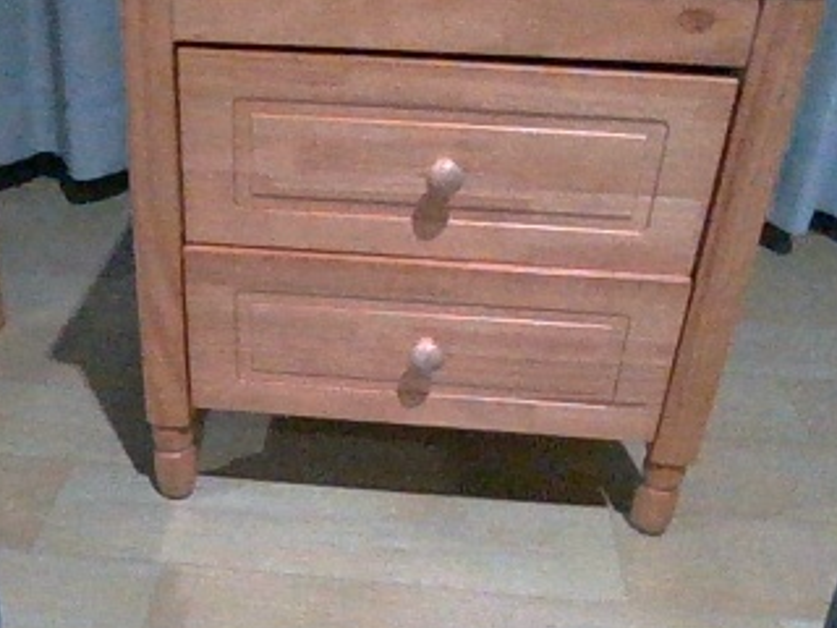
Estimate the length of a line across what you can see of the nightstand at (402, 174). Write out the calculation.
True size ≈ 43.0 cm
Edges: (131, 154), (767, 203)
Size in pixels = √((767 - 131)² + (203 - 154)²) = 638 px
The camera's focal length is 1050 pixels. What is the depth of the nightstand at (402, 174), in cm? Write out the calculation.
Distance from the camera = focal length × true size / size in pixels = 1050 × 43.0 / 638 = 70.8 cm
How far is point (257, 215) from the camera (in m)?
0.739
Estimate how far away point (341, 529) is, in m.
0.887
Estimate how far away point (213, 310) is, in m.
0.779
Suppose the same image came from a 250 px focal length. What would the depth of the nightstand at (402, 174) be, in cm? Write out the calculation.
Distance from the camera = focal length × true size / size in pixels = 250 × 43.0 / 638 = 16.8 cm
